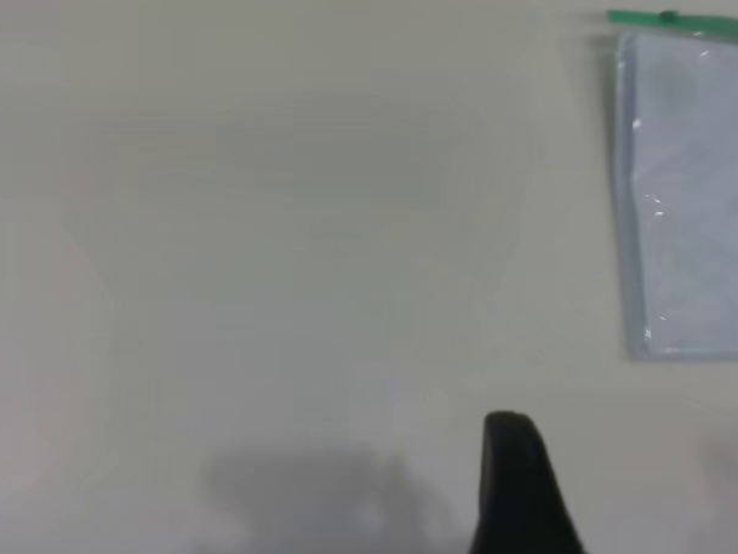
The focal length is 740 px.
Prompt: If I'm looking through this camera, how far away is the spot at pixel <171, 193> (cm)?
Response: I'd estimate 46.8 cm.

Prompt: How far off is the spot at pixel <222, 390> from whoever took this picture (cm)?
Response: Depth: 43.7 cm.

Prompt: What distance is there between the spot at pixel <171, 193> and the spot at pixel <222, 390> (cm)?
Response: Close to 12.9 cm.

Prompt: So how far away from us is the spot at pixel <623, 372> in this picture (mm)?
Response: 448 mm.

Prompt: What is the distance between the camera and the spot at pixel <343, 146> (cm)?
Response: That's 48.0 cm.

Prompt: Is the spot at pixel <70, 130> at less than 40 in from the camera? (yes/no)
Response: Yes.

